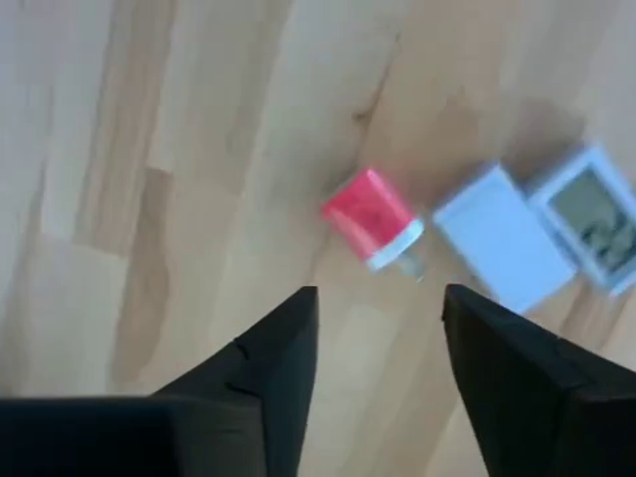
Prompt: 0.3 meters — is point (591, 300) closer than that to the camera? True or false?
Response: True.

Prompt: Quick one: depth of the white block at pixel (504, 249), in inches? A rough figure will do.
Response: Approx. 7 inches.

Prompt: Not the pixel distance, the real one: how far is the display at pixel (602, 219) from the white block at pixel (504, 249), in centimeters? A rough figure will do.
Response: Approx. 4 centimeters.

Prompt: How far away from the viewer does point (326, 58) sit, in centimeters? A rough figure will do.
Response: Approx. 18 centimeters.

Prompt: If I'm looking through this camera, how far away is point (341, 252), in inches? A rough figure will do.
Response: Approx. 8 inches.

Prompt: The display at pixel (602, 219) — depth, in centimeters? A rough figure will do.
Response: Approx. 18 centimeters.

